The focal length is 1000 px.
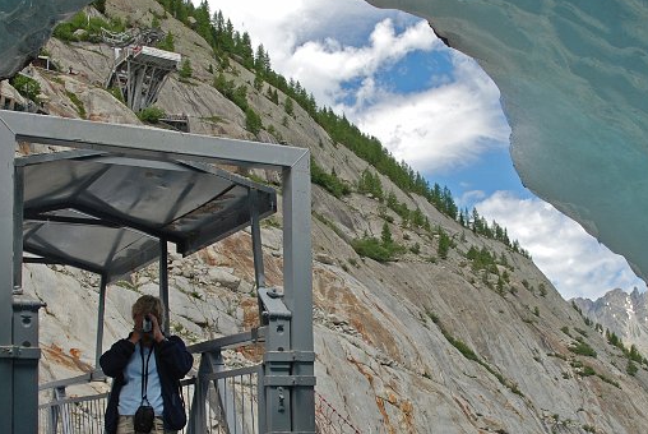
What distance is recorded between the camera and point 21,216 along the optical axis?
220 inches

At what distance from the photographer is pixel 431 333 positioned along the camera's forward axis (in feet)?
77.9

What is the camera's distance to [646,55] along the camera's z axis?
487cm

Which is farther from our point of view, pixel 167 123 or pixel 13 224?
pixel 167 123

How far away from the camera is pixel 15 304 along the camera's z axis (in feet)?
17.3

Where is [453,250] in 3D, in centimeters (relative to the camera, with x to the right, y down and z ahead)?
(439, 115, 3374)

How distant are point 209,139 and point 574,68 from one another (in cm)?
216

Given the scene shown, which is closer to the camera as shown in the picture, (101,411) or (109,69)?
(101,411)

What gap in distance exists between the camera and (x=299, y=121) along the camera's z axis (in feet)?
118

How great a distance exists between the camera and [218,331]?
18.4m

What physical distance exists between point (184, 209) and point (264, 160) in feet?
4.02

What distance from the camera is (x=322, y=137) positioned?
1459 inches

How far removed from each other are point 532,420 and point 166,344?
19.5 meters

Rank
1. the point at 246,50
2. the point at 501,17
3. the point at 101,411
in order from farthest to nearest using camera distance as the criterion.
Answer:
the point at 246,50, the point at 101,411, the point at 501,17

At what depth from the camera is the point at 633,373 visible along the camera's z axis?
33.7 metres

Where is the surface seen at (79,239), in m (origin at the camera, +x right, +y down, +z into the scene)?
(-1.98, 0.19, 8.25)

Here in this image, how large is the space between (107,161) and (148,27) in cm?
2582

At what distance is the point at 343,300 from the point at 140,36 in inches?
455

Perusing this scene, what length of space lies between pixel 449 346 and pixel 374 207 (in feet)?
31.0

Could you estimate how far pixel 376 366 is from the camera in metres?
19.5

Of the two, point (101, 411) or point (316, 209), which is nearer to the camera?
point (101, 411)

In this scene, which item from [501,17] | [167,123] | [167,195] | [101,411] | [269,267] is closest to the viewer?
[501,17]

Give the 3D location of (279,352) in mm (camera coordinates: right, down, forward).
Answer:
(-254, 788, 5780)
